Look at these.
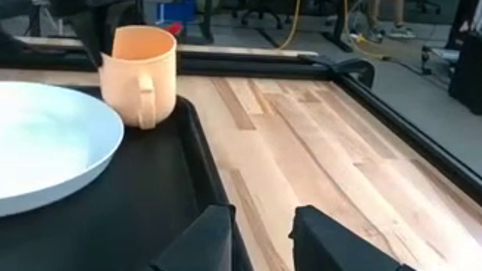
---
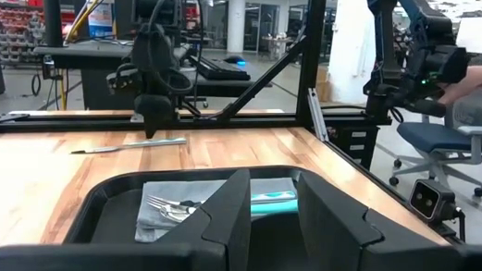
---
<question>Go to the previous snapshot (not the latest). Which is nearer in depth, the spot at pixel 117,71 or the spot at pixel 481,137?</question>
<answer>spot at pixel 117,71</answer>
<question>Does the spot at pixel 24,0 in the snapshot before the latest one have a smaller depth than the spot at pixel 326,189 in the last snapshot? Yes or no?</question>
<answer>No.</answer>
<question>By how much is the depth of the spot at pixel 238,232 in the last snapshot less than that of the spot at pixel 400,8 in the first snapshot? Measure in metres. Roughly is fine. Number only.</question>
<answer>4.1</answer>
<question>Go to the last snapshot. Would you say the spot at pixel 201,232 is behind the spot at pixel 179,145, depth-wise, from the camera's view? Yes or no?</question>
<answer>No.</answer>
